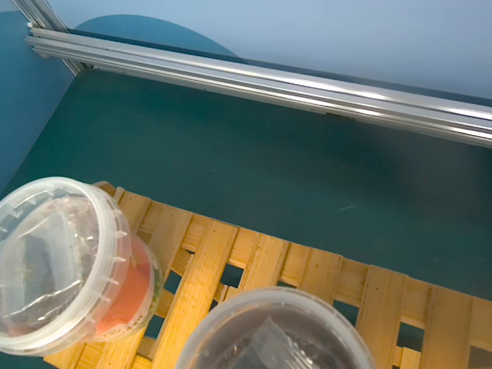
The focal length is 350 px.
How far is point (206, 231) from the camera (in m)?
0.211
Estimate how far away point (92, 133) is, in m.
0.635
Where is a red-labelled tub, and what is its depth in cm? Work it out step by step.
Pixel: (50, 264)
Edges: (31, 181), (73, 345)
Size in pixels = sqrt((73 - 31)^2 + (345 - 181)^2) = 169 px
Real size: about 6.9 cm
Distance from the camera = focal length * real size / size in pixels = 350 * 6.9 / 169 = 14.3 cm
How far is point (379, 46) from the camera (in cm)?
43.7
